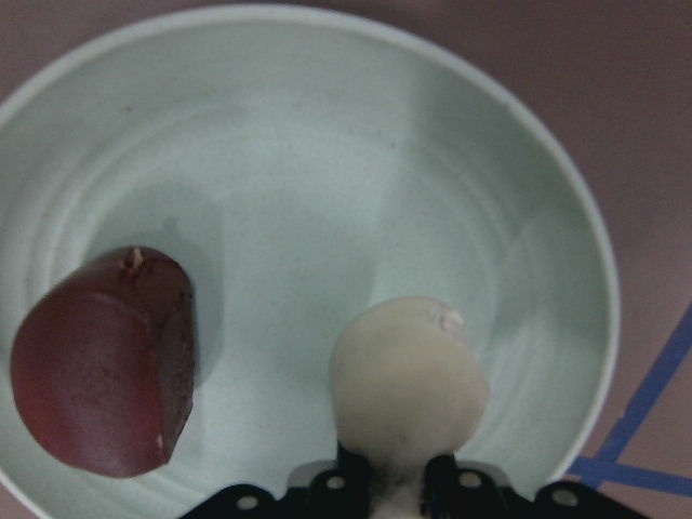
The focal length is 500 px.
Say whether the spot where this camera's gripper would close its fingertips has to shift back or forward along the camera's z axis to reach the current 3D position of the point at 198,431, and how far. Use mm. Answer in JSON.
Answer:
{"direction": "forward", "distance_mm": 23}

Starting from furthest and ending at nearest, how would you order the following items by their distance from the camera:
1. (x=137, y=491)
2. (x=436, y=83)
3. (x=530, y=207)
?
(x=137, y=491) → (x=530, y=207) → (x=436, y=83)

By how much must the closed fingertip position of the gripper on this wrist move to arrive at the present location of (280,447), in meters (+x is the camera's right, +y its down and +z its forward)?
(-0.038, 0.012, 0.027)

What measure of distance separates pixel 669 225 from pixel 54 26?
190mm

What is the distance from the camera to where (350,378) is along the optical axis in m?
0.144

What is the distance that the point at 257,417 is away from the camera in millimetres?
181

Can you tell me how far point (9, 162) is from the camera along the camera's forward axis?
12.6 centimetres

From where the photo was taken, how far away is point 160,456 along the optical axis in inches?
5.61

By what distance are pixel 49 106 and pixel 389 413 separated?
11.4 centimetres

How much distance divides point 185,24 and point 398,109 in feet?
0.184

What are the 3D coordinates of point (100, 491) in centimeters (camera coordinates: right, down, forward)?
(-9.0, 8.4, 18.0)

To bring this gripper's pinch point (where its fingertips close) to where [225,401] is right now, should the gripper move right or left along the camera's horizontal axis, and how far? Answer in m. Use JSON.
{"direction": "left", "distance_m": 0.056}

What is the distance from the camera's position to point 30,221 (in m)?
0.143

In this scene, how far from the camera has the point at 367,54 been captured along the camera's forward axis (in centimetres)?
11.8

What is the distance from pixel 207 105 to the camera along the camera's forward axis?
0.441 feet

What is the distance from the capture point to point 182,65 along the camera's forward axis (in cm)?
12.1

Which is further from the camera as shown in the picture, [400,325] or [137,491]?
[137,491]

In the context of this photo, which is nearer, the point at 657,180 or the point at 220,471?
the point at 657,180

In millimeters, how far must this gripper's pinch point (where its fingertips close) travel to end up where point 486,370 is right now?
43

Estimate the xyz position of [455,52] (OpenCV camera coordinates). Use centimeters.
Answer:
(2.9, -5.7, 13.8)

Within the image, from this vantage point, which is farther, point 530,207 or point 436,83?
point 530,207

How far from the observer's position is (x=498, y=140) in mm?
129

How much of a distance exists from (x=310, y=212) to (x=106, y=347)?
0.067 metres

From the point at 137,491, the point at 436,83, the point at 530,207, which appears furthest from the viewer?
the point at 137,491

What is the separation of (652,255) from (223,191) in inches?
5.49

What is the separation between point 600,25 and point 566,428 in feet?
0.402

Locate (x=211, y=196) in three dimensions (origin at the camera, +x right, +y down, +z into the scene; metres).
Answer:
(-0.041, -0.018, 0.148)
